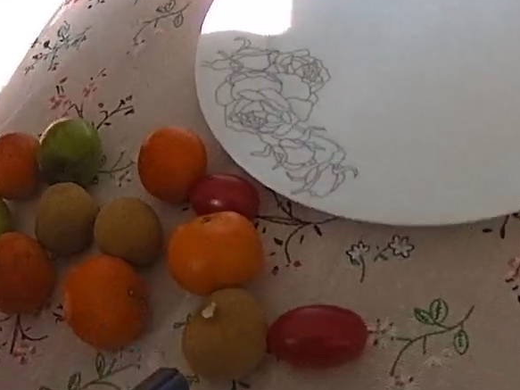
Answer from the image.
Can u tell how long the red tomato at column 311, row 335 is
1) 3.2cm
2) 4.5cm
1
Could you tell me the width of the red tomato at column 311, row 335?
2.0cm
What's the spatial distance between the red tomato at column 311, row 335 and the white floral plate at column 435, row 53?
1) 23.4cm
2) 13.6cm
2
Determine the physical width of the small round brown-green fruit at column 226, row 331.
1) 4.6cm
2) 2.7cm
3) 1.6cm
2
